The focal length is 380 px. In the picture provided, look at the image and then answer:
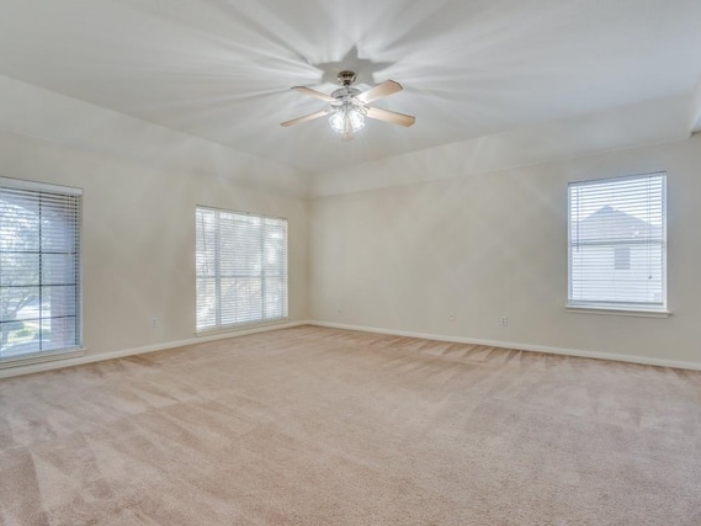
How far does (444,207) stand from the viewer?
5652 millimetres

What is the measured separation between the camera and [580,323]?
4.65 metres

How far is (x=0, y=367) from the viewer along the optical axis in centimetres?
364

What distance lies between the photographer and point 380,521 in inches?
64.8

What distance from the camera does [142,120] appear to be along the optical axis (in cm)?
426

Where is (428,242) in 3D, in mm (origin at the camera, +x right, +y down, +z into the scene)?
(1184, -321, 5790)

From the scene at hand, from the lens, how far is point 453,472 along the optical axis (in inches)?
80.7

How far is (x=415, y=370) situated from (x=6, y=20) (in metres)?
4.45

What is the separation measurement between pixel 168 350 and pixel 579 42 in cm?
538

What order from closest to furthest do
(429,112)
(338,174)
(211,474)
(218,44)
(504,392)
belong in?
(211,474), (218,44), (504,392), (429,112), (338,174)

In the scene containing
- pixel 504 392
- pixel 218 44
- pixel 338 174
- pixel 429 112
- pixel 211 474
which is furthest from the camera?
pixel 338 174

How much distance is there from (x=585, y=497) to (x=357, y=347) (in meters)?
3.47

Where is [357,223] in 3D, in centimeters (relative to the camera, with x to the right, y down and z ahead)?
(12, -69, 658)

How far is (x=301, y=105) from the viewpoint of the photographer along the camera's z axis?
156 inches

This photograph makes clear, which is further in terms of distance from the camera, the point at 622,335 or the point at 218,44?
the point at 622,335

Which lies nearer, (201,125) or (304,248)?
(201,125)

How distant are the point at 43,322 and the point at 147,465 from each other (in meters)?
2.89

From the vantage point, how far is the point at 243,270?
239 inches

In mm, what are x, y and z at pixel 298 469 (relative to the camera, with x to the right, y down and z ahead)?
(-287, 1140, 2059)

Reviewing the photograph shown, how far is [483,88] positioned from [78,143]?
4316 millimetres

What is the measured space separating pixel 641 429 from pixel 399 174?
4.37 metres

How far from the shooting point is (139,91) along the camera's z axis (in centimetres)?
354
